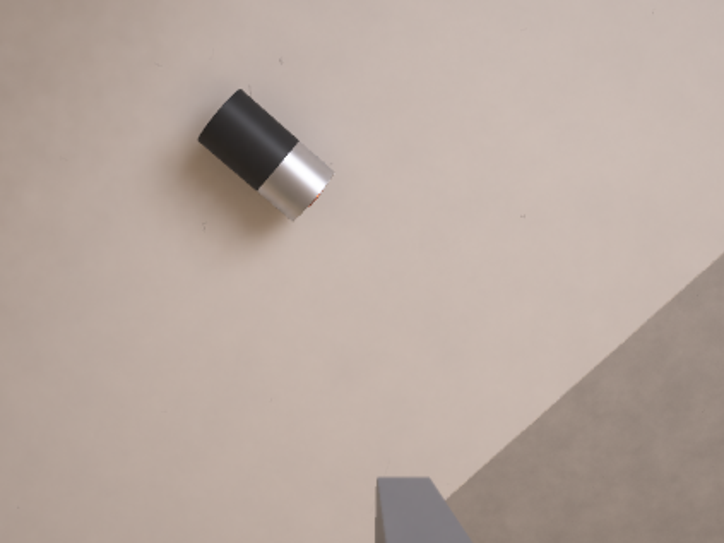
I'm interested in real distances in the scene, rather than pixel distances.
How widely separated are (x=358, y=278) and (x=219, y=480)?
0.499 feet

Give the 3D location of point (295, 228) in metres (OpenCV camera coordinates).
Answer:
(-0.036, -0.023, 0.387)

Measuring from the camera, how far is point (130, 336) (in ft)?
1.32

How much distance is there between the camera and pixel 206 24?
1.175 feet

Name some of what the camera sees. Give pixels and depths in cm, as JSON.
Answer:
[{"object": "battery", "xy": [266, 155], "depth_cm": 34.3}]

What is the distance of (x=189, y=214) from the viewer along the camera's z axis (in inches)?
15.13

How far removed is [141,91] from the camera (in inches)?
14.45

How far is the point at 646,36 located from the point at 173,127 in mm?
240

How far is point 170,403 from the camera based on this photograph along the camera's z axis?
1.362 feet

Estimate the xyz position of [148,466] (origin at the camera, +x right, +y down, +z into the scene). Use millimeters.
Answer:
(-128, 117, 427)

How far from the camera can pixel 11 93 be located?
0.37 metres

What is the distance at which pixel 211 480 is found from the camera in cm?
42.9

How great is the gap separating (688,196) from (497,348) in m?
0.13

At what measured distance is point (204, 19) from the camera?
1.173 feet
